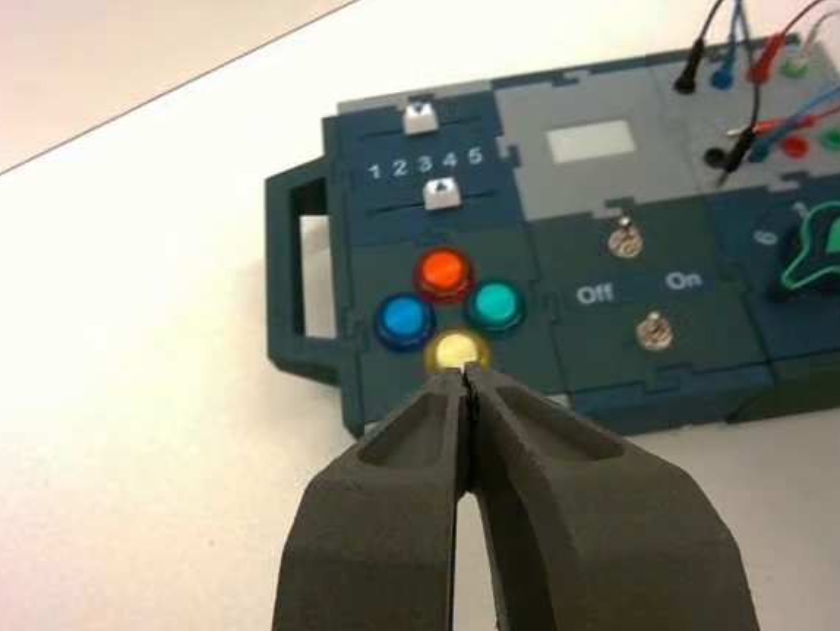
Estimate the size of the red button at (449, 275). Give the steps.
Actual span ≈ 2.9 cm
Endpoints: (416, 275), (470, 275)
Span in the image = 470 − 416 = 54 px
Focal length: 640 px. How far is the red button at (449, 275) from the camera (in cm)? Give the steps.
Depth = focal length × actual span / span in the image = 640 × 2.9 / 54 = 34.4 cm
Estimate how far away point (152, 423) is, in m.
0.41
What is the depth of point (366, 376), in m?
0.32
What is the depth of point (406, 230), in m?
0.36
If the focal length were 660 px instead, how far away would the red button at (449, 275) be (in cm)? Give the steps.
Depth = focal length × actual span / span in the image = 660 × 2.9 / 54 = 35.4 cm
